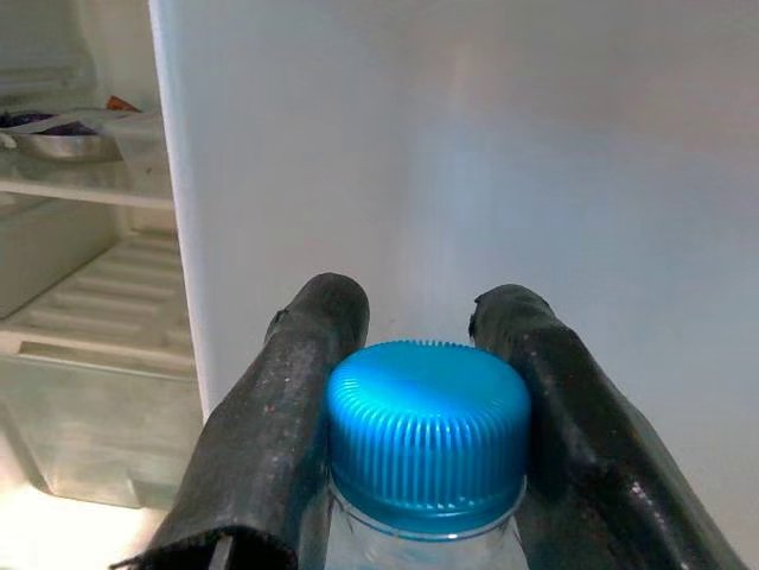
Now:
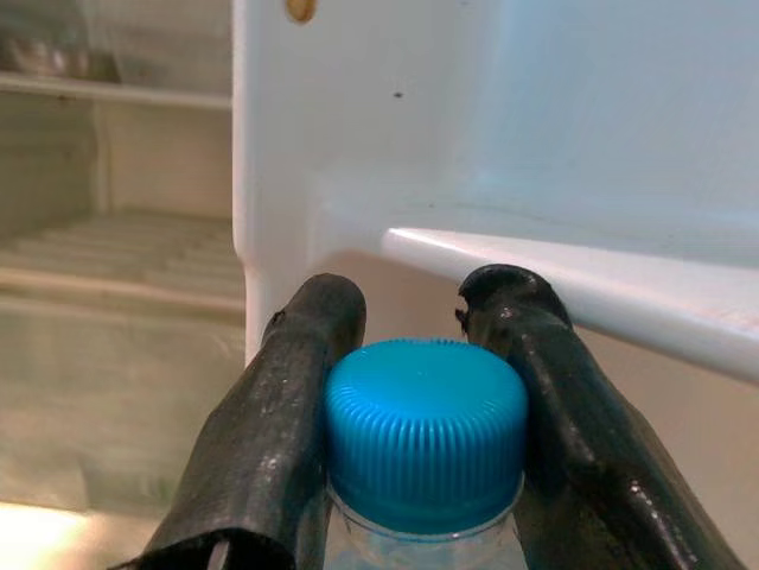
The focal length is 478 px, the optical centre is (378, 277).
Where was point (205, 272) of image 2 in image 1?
hidden
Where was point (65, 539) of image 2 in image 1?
[124, 541]
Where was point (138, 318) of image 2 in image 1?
[166, 389]
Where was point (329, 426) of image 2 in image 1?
on the gripper
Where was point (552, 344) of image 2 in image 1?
on the gripper
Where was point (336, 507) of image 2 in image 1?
moved
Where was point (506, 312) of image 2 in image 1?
on the gripper
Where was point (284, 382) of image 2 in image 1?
on the gripper
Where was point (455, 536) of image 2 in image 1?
moved
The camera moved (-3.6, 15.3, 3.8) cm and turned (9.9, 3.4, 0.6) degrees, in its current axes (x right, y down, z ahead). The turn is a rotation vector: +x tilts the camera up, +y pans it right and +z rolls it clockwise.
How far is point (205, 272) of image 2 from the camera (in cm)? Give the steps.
In image 1: hidden, so can't triangulate
Estimated depth ≈ 40.0 cm
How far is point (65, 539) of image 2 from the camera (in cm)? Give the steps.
In image 1: (124, 541)
Lens distortion: small
With the camera's turn undone = (124, 541) rotated by (-9.9, -3.4, -0.6) degrees = (54, 678)
Disparity in y = 678 − 539 = 139 px
Pixels from centre = 678 − 277 = 401 px
Depth = (focal length × move down − pixels from centre × move ahead) ÷ disparity = (478 × 15.3 − 401 × 3.8) ÷ 139 = (7313.4 − 1523.8) ÷ 139 = 5789.6 ÷ 139 = 41.7 cm
